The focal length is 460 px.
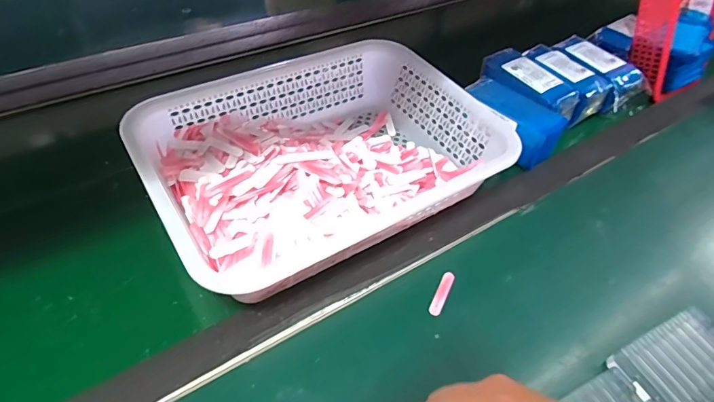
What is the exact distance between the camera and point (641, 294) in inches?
18.55

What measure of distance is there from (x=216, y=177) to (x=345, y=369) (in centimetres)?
22.3

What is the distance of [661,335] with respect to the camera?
1.389 ft

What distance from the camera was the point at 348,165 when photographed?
0.486 meters

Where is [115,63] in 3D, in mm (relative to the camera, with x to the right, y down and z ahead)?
(-351, -199, 660)

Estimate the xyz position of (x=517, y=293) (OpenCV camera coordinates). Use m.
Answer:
(0.159, 0.091, 0.452)

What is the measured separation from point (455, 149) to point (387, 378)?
29.1cm

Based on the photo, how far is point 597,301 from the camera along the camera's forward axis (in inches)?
18.08

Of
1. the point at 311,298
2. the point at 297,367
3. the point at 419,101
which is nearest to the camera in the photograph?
the point at 297,367

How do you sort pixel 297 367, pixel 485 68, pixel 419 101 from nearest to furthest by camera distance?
1. pixel 297 367
2. pixel 419 101
3. pixel 485 68

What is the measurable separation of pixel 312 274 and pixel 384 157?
0.165 m

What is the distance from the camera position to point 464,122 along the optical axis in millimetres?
540

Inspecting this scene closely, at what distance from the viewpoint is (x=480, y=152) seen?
0.529 m

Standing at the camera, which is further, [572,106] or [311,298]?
[572,106]

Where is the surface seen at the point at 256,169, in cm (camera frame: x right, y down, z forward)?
(-10.1, -3.2, 45.5)

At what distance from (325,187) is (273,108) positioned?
16.6 cm

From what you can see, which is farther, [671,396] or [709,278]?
[709,278]

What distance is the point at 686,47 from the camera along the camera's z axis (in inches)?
27.00

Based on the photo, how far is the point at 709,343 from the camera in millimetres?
424

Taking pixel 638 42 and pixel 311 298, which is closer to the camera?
pixel 311 298

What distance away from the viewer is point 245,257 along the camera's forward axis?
1.332 feet

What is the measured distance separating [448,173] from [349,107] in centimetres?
17.4

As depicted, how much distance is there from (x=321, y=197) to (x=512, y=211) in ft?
0.744
